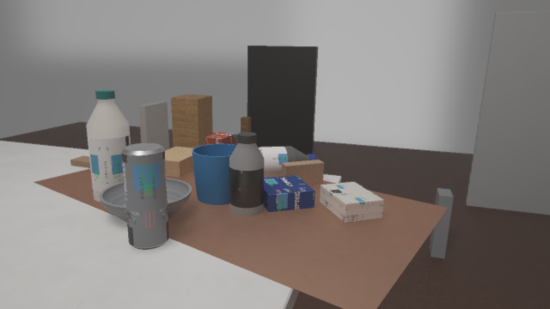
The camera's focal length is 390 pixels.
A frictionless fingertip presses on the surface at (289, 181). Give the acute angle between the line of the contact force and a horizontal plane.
90 deg
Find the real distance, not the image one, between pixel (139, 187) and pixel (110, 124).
0.207m
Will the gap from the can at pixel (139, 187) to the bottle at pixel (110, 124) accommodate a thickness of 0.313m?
No
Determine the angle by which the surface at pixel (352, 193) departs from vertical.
90 deg
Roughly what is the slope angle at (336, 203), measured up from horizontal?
89 deg
